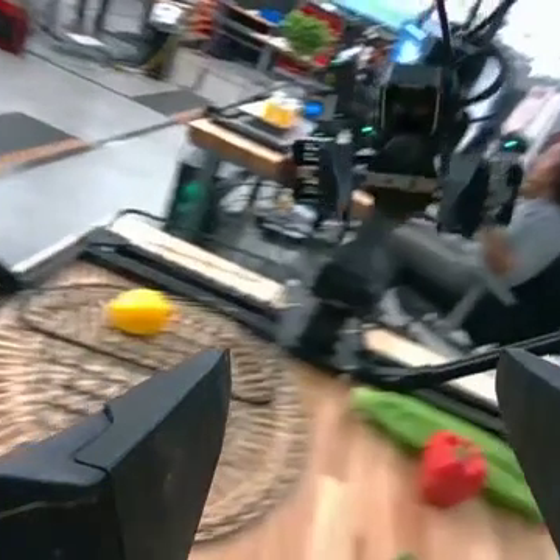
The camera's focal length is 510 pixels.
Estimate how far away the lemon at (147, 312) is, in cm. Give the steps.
Real span ≈ 7.4 cm
Endpoints: (108, 312), (171, 312)
Span in pixels = 171 - 108 = 63 px
Distance from the camera = focal length · real span / span in pixels = 510 · 7.4 / 63 = 59.9 cm
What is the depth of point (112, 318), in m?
0.61
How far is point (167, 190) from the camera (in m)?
3.06
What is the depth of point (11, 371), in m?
0.49
